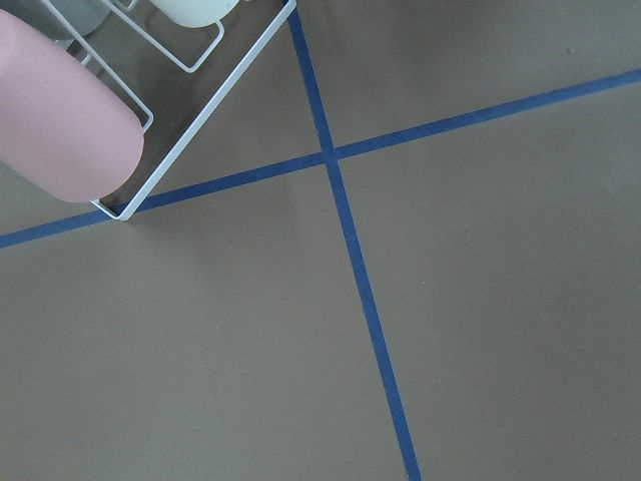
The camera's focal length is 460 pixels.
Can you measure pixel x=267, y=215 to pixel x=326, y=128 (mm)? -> Looks like 84 mm.
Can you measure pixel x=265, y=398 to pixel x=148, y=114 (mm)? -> Looks like 243 mm.
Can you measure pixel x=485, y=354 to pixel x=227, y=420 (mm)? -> Looks like 207 mm.
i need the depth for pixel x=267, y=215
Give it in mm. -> I'd estimate 370 mm.
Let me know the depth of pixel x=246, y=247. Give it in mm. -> Somewhere near 369 mm.
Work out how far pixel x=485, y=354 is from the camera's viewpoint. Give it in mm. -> Approximately 360 mm.
